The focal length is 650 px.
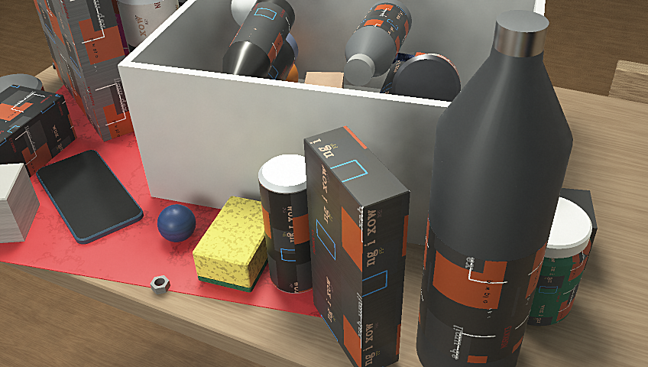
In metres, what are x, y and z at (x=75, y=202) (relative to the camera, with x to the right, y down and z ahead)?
(-0.280, 0.022, 0.738)

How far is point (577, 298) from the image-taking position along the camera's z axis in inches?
24.43

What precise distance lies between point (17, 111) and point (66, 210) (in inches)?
6.01

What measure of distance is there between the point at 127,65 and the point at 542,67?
1.361ft

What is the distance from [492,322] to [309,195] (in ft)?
0.562

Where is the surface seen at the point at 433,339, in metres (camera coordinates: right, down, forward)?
(0.089, 0.126, 0.530)

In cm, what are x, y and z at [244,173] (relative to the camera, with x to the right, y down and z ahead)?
(-8.3, -1.0, 69.0)

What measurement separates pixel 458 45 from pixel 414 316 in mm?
394

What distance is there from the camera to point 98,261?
67.6 centimetres

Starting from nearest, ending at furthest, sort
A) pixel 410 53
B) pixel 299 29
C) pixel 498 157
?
1. pixel 498 157
2. pixel 410 53
3. pixel 299 29

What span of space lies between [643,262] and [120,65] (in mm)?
556

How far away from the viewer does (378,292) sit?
1.636 feet

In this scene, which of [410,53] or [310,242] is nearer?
[310,242]

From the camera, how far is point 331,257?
1.738 feet

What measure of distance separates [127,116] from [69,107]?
0.125m

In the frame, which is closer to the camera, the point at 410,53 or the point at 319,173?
the point at 319,173

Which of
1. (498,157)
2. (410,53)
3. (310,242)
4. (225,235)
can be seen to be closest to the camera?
(498,157)

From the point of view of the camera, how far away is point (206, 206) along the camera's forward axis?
29.07 inches

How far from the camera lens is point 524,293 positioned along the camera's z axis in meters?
0.480

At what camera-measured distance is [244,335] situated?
0.599 metres

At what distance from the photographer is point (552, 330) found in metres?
0.592

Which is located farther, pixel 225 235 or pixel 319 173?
pixel 225 235

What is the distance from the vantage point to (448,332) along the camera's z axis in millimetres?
510
